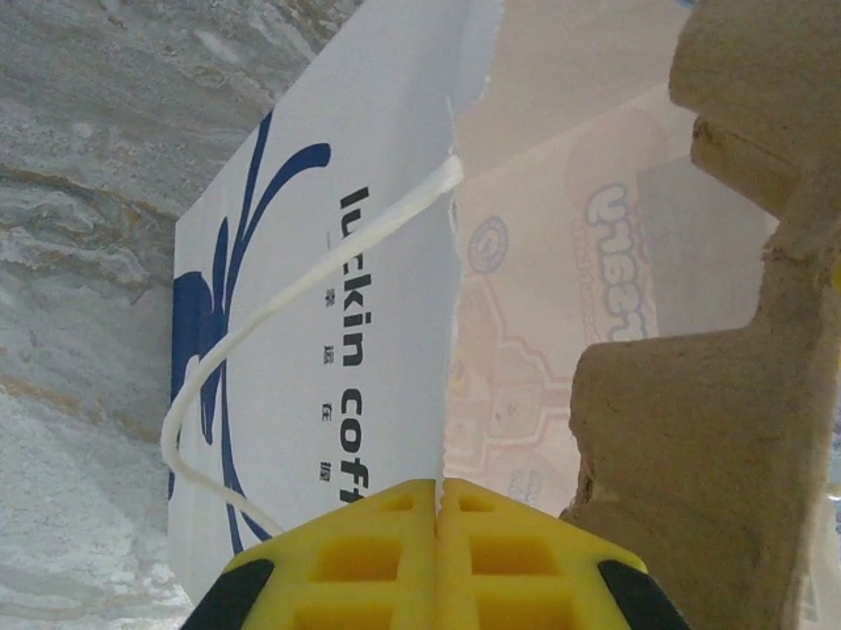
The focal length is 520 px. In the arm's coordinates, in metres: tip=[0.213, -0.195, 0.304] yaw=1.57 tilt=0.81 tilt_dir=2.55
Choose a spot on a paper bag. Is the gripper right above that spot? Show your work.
Paper bag: pixel (322, 414)
Spot straight below the gripper: (331, 480)
Offset right in the picture ≈ -0.001 m
Offset up in the picture ≈ 0.018 m
Picture right, in the arm's axes = (cos(yaw), sin(yaw)) = (cos(1.57), sin(1.57)) = (0.001, 1.000)
Picture up, in the arm's axes = (-sin(yaw), cos(yaw)) = (-1.000, 0.001)
Move = offset right * picture right + offset up * picture up = -0.001 * (0.001, 1.000) + 0.018 * (-1.000, 0.001) = (-0.018, -0.001) m
New position = tip + move = (0.213, -0.195) + (-0.018, -0.001) = (0.195, -0.196) m
Length of the move = sqrt((-0.018)^2 + (-0.001)^2) = 0.018 m
Lined up (within 0.02 m)? 0.018 < 0.02, so yes
